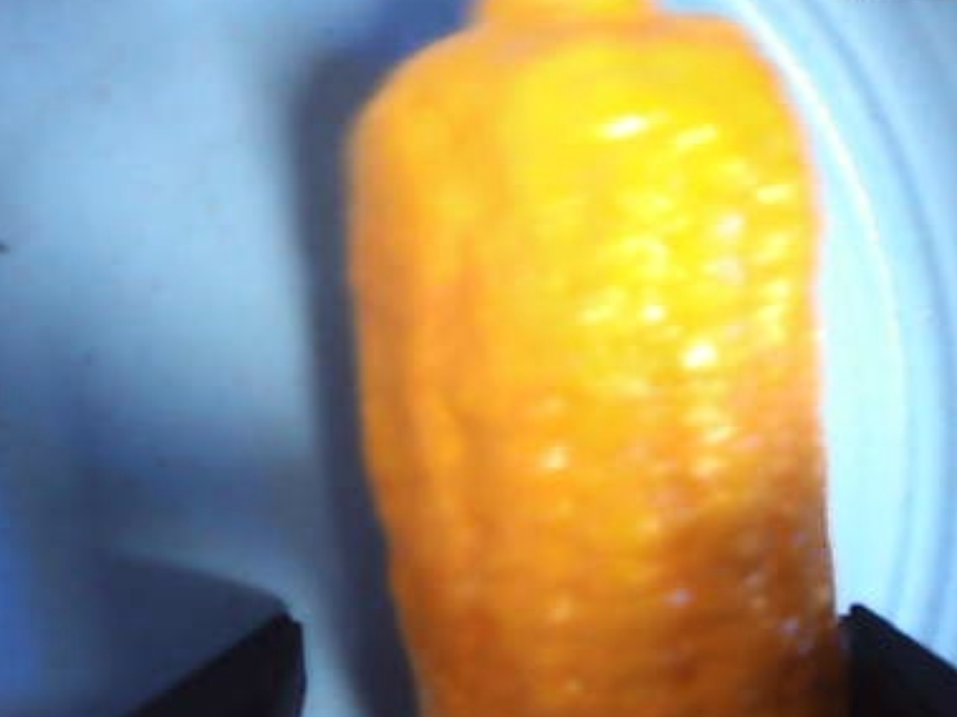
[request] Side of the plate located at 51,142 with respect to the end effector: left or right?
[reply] left
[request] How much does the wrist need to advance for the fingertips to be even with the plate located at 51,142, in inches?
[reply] roughly 1.1in
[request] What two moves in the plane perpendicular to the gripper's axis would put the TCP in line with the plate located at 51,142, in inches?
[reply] left: 2.4in, up: 1.9in
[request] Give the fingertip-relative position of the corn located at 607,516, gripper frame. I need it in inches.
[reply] right: 0.1in, up: 0.9in, back: 0.5in
